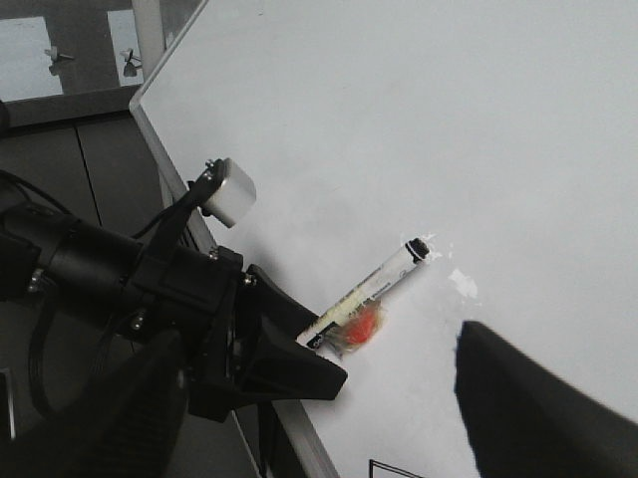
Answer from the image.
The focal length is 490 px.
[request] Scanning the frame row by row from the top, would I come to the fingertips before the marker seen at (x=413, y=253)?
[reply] no
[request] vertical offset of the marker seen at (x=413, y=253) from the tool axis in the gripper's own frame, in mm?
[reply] 61 down
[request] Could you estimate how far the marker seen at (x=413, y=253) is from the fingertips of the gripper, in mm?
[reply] 222
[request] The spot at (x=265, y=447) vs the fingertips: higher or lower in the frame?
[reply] lower
